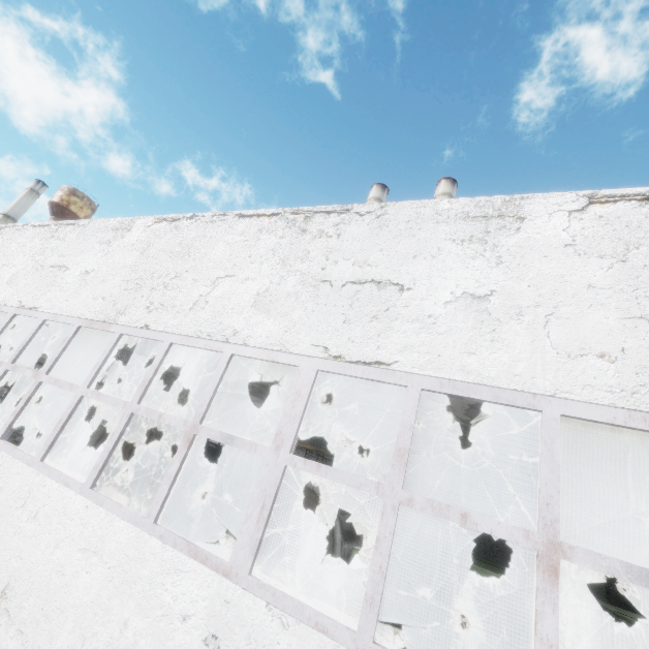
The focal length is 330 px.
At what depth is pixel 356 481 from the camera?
3425 mm

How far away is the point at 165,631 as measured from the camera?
3.30 m

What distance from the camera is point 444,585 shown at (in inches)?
613

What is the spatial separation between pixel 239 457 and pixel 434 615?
11.7 meters

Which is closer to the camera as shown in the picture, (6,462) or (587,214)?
(587,214)

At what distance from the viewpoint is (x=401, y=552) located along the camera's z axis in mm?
17903

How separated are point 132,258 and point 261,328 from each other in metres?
4.15

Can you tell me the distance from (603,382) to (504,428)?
856 cm

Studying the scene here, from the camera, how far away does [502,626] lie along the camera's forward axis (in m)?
8.16

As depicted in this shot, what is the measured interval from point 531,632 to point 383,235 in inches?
399

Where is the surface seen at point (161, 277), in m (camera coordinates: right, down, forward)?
(-3.13, -0.91, 6.38)

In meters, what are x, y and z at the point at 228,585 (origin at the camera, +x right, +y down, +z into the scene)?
(-0.95, 2.59, 3.31)

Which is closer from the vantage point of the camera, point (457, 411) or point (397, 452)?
point (397, 452)

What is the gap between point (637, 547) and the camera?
22.0ft

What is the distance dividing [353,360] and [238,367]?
11350 millimetres

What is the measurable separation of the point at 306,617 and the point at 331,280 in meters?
3.79

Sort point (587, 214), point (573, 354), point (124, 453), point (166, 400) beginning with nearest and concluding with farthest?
1. point (573, 354)
2. point (587, 214)
3. point (124, 453)
4. point (166, 400)

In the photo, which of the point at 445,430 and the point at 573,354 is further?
the point at 445,430

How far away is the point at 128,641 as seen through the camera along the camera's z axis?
337 cm

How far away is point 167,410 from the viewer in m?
33.7

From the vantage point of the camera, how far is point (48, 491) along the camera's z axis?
469 cm

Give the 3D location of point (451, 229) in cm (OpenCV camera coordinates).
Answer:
(176, -132, 458)

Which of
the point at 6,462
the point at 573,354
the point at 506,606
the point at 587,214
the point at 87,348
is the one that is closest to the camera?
the point at 573,354
